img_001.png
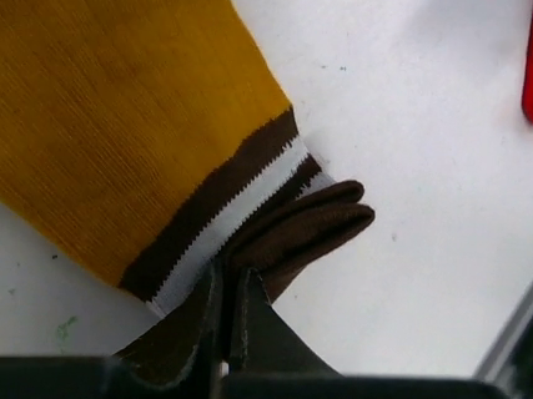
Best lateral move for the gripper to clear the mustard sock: right.
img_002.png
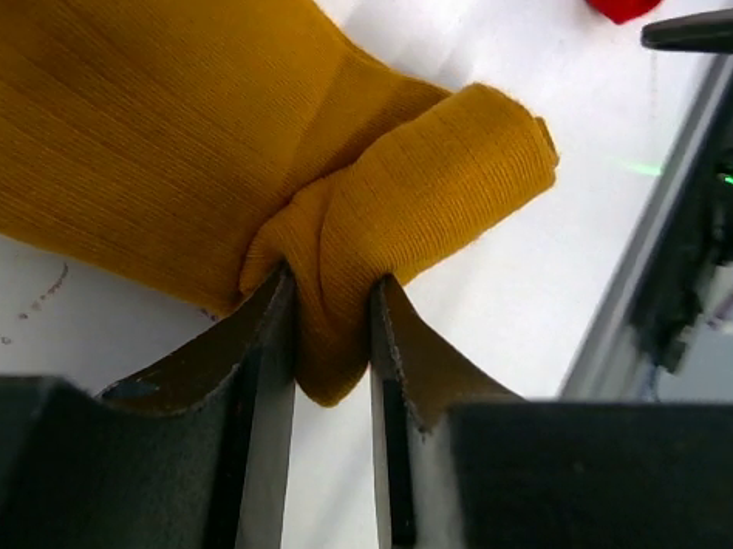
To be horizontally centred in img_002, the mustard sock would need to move right.
